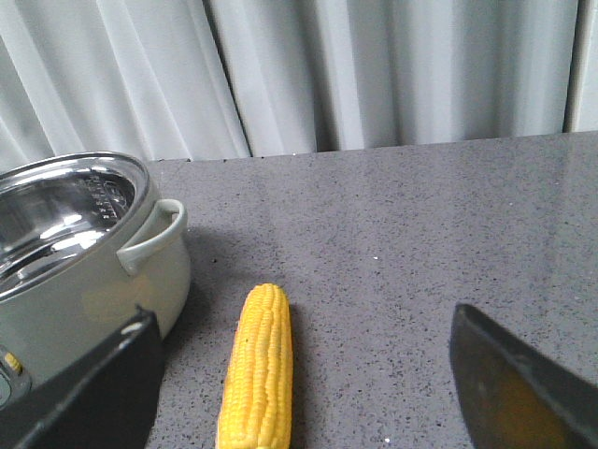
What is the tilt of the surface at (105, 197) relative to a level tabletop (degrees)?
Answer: 85°
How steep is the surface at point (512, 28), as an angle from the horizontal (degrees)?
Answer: 86°
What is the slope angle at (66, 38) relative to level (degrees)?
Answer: 89°
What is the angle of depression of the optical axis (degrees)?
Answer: 34°
